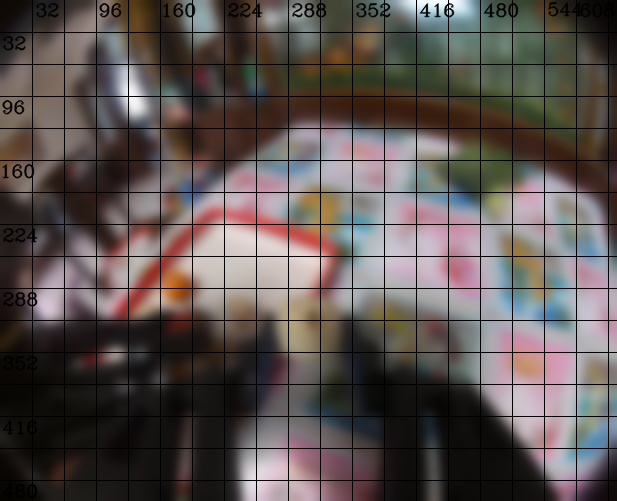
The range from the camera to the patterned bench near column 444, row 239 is 0.241 m.
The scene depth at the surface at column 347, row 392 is 0.162 m.
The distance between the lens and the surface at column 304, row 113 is 1.136 m.
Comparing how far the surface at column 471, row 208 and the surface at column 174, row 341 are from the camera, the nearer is the surface at column 174, row 341.
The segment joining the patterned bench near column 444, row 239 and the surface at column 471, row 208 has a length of 0.089 m.
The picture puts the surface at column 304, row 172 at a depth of 0.384 m.
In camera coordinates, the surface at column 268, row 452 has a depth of 0.135 m.
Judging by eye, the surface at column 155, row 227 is 0.847 m from the camera.
